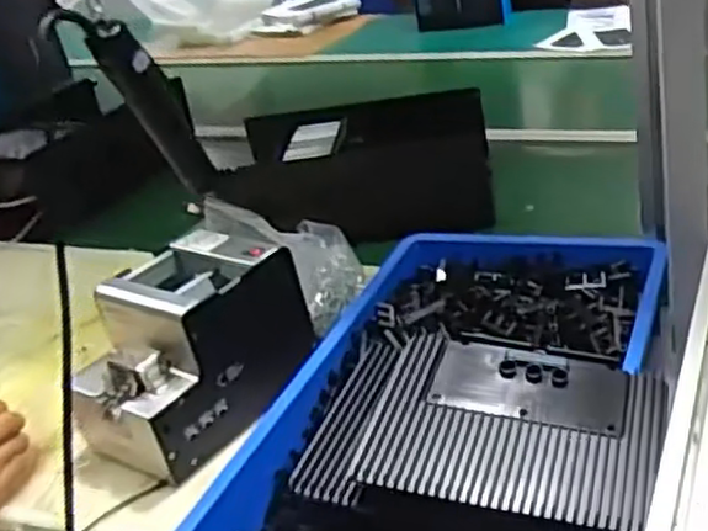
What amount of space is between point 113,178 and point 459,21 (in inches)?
39.21

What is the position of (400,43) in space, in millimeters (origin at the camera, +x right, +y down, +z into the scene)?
(122, -561, 2071)

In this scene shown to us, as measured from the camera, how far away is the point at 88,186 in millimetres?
1380

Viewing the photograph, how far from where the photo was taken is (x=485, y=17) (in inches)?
78.55

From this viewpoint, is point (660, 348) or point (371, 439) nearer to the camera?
point (371, 439)

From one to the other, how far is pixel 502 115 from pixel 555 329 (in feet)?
5.354

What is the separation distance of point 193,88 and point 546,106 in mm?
986

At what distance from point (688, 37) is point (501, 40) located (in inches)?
56.54

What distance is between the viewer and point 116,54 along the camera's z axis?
2.671 feet

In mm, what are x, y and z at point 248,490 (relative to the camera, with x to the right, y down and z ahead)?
(-73, 170, 694)

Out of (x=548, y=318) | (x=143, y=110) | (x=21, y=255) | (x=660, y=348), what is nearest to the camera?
(x=660, y=348)

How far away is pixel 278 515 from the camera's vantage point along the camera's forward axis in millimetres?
689

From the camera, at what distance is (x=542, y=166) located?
58.64 inches

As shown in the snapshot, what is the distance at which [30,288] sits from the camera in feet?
4.130

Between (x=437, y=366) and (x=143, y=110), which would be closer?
(x=437, y=366)

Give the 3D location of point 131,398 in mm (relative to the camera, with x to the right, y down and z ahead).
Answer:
(-182, 111, 800)

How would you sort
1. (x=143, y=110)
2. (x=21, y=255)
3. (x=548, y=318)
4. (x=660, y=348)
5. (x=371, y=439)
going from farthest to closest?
(x=21, y=255)
(x=143, y=110)
(x=548, y=318)
(x=660, y=348)
(x=371, y=439)

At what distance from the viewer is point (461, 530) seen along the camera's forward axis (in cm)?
57.9

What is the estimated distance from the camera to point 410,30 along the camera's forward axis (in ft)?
6.771

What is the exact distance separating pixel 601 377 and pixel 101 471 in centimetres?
52.6

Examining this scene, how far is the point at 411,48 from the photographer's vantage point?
205.3cm

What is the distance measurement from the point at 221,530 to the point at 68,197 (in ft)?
2.766
